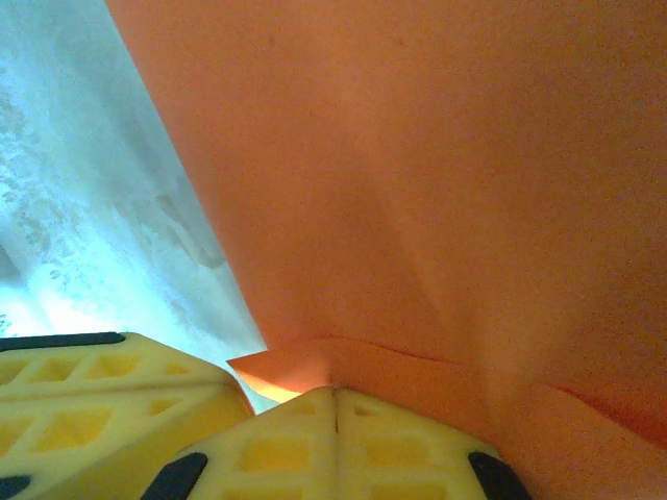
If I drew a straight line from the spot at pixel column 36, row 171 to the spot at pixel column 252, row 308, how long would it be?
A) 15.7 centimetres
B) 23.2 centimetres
A)
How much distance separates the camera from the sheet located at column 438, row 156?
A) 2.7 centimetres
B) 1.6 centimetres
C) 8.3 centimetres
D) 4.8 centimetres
D)
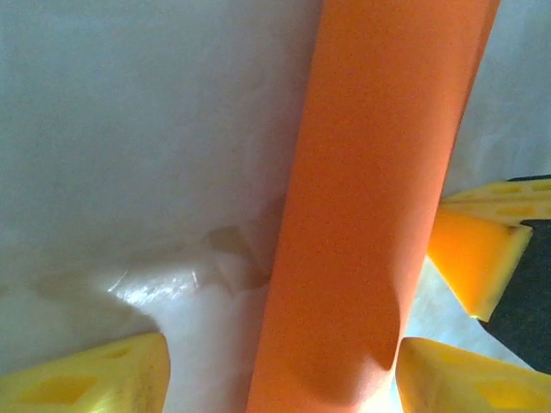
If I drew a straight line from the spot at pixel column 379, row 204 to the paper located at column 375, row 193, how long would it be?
0.3 centimetres
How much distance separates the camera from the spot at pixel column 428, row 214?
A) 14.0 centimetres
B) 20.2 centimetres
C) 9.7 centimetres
C)
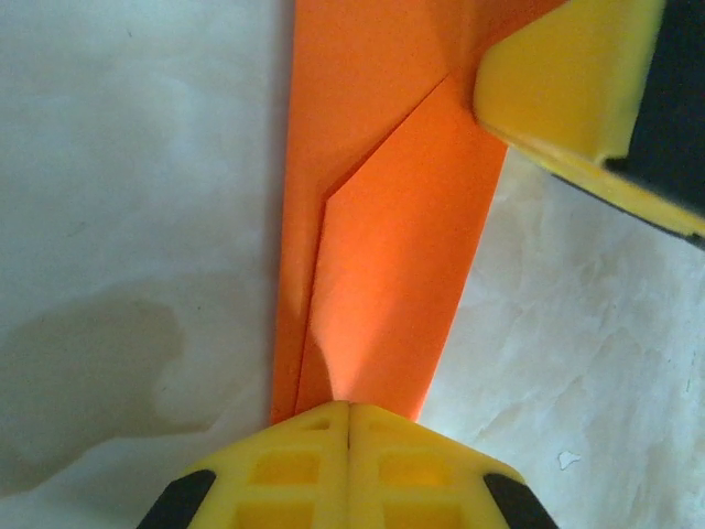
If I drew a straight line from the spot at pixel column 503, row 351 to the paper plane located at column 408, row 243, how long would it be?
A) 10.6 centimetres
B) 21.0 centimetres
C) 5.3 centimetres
C)
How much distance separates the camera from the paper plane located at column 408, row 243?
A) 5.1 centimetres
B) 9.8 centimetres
B)
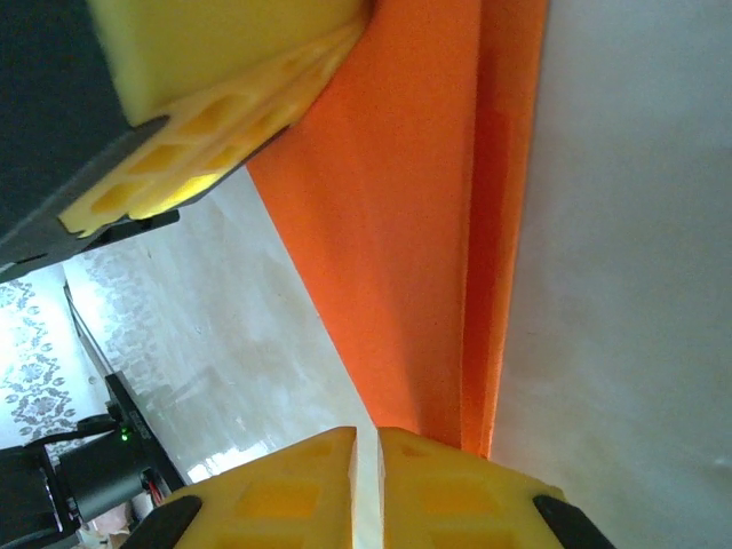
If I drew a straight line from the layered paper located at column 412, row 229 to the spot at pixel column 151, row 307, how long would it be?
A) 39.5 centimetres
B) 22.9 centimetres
B)
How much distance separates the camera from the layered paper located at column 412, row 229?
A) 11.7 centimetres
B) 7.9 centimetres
B)
